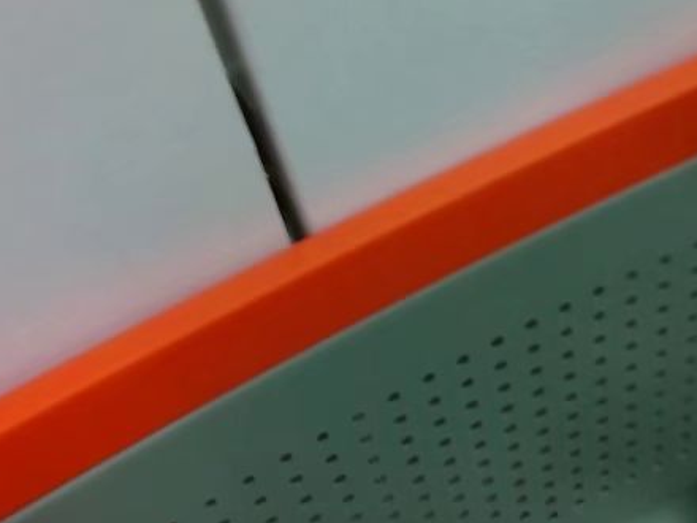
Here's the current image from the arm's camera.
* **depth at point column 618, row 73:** 0.22 m.
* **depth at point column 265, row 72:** 0.18 m.
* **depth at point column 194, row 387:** 0.20 m.
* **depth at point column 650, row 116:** 0.21 m.
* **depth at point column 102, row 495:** 0.21 m.
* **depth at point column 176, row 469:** 0.22 m.
